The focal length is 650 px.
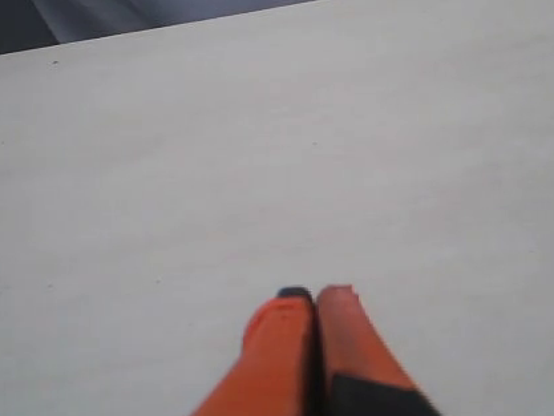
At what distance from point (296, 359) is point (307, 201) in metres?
0.322

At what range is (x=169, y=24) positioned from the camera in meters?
0.826

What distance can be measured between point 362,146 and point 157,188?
142 millimetres

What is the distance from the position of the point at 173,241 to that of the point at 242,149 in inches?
3.80

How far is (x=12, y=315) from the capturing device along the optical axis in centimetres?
37.8

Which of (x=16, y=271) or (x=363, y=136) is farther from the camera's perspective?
(x=363, y=136)

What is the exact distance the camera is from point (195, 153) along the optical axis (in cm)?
47.1

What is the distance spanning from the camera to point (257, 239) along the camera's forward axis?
39.2 cm

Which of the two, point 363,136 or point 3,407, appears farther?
point 363,136

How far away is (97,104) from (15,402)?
11.17 inches

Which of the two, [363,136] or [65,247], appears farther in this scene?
[363,136]

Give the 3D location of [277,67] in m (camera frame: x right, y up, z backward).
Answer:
(0.000, 0.121, -0.556)

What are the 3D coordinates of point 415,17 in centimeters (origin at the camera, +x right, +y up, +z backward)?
(12.8, 17.6, -59.0)

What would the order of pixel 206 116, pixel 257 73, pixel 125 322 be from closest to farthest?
pixel 125 322
pixel 206 116
pixel 257 73

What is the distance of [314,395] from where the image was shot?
0.104 metres

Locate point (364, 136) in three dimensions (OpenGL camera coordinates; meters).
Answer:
(0.062, 0.051, -0.456)

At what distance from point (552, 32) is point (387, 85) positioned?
154 millimetres

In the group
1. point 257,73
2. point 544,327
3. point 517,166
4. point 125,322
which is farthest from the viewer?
point 257,73

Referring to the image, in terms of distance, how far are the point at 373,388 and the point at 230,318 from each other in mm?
271

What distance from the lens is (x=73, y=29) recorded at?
2.839 feet

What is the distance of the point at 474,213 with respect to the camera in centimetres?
37.9

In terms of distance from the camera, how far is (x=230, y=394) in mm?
83

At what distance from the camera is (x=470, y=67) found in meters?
0.505
